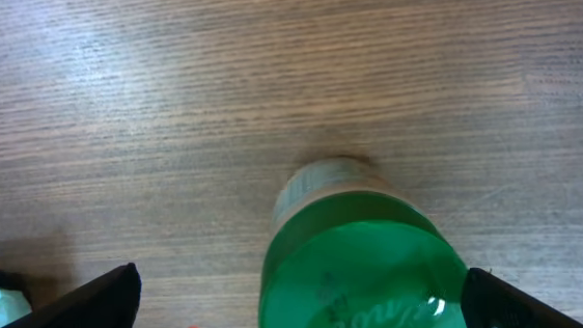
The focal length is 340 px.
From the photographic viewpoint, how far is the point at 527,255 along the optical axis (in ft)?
0.588

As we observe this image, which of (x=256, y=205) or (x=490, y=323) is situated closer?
(x=490, y=323)

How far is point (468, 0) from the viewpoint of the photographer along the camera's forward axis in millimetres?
150

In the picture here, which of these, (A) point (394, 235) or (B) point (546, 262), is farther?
(B) point (546, 262)

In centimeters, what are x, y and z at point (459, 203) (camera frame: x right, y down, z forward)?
(8.9, 2.1, 17.5)

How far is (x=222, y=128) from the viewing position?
17.6 centimetres

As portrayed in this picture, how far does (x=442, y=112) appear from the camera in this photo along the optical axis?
0.538 ft

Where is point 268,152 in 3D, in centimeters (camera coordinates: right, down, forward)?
(-1.2, -0.6, 17.7)

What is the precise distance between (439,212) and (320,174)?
77mm

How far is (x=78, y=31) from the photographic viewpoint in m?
0.171

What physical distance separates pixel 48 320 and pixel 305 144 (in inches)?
5.05

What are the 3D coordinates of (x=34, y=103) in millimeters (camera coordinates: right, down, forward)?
(-138, -33, 183)

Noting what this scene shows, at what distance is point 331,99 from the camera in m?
0.167

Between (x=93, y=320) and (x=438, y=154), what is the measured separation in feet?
0.514

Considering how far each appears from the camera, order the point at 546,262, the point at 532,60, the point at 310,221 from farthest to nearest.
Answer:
1. the point at 546,262
2. the point at 532,60
3. the point at 310,221

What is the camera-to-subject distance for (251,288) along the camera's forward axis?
0.199m

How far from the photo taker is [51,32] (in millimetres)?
172

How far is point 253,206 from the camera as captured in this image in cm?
18.6

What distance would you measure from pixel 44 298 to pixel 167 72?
0.545ft

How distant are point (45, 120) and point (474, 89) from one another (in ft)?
0.738

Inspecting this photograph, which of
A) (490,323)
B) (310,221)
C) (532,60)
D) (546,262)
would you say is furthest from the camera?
(546,262)

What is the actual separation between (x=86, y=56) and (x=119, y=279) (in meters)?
0.136
